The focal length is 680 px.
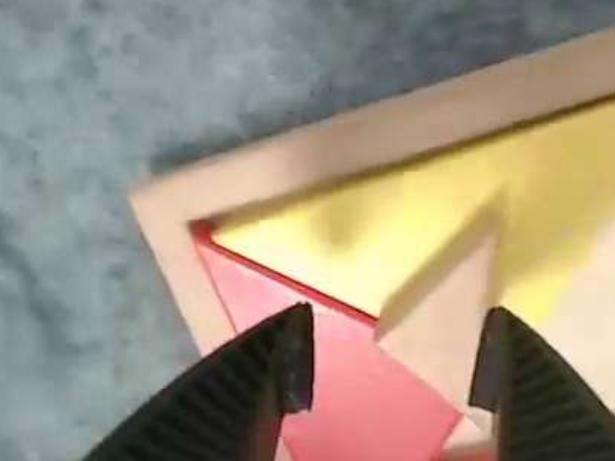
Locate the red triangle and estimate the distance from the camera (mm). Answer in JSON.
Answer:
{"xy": [348, 386], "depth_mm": 154}

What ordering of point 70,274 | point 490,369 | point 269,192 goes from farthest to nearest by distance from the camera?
point 70,274, point 269,192, point 490,369

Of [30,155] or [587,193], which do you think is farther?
[30,155]

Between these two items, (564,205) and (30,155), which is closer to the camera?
(564,205)

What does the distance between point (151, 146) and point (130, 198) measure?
1.3 centimetres

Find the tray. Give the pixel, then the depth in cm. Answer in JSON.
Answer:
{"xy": [446, 107], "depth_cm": 12.5}

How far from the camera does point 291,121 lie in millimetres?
141

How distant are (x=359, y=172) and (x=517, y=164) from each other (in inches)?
1.21

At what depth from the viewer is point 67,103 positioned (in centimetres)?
15.0

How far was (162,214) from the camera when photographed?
14.6 cm

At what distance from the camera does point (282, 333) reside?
4.59 inches

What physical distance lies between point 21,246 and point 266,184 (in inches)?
2.61

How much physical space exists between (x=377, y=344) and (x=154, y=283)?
2.15 inches

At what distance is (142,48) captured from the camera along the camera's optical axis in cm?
14.2

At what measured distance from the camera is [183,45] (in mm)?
140

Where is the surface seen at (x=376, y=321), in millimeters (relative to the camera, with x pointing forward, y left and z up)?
(148, -15, -20)

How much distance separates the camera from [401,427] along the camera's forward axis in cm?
15.6

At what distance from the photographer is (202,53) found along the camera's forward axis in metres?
0.140

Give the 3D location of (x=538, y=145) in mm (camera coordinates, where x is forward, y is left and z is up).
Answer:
(125, -43, 16)
